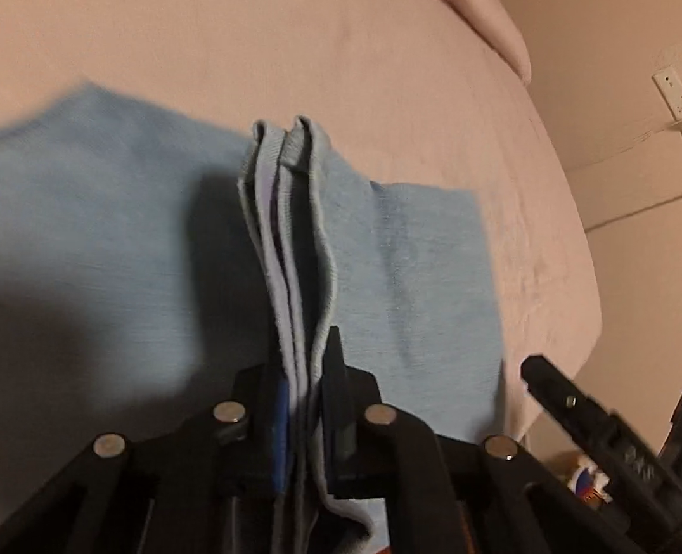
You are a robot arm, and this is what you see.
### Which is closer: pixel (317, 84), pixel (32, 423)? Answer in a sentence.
Of pixel (317, 84) and pixel (32, 423), the lower depth value goes to pixel (32, 423).

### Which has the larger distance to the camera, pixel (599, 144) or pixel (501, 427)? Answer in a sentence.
Of pixel (599, 144) and pixel (501, 427), the camera is farther from pixel (599, 144).

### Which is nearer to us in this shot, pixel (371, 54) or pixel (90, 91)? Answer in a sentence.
For pixel (371, 54) versus pixel (90, 91), closer to the camera is pixel (90, 91).

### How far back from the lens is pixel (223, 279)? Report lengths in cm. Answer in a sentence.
Seen from the camera, pixel (223, 279) lies at a depth of 14.2 cm.

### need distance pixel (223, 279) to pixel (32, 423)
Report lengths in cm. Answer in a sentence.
Taking depth into account, pixel (223, 279) and pixel (32, 423) are 8.8 cm apart.

